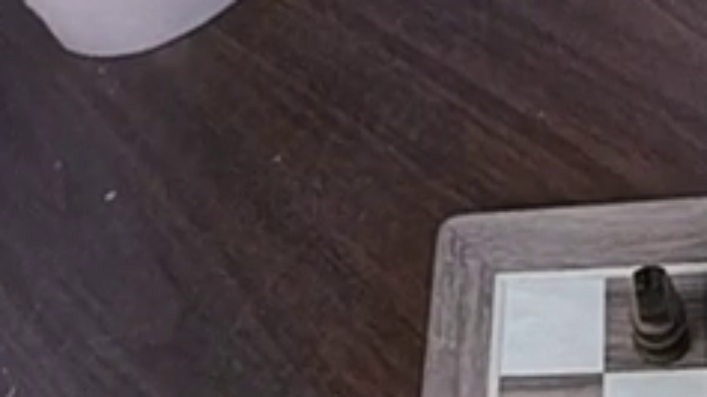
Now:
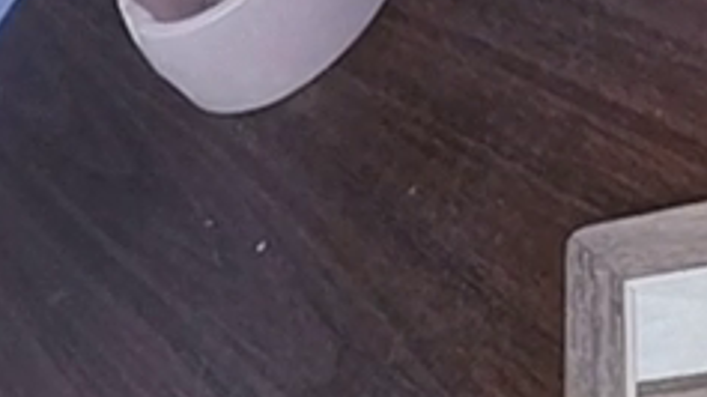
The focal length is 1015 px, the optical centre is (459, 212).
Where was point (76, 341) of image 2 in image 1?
out of view
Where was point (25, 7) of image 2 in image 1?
out of view
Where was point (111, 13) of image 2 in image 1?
out of view
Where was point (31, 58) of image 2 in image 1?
out of view
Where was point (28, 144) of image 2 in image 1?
out of view
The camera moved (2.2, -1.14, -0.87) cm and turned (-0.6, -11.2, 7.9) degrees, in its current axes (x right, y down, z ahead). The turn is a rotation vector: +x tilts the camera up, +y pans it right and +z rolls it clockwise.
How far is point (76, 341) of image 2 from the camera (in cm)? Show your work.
Same point in image 1: out of view, so can't triangulate
Depth ≈ 47.4 cm
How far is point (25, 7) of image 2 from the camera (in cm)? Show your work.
Same point in image 1: out of view, so can't triangulate
Depth ≈ 65.1 cm
